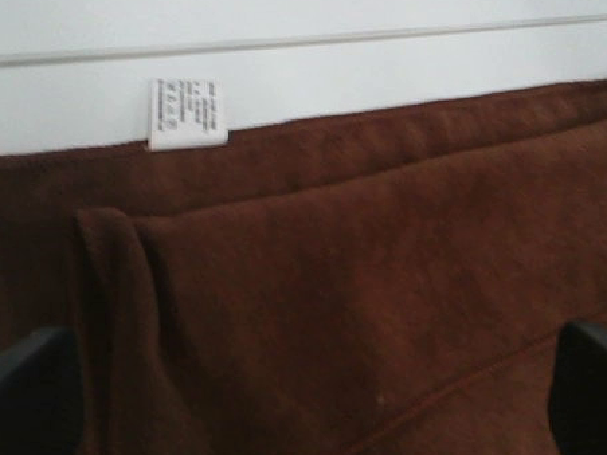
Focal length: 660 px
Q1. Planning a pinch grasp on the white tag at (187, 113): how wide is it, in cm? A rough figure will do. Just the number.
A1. 3

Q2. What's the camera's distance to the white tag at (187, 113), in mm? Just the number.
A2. 242

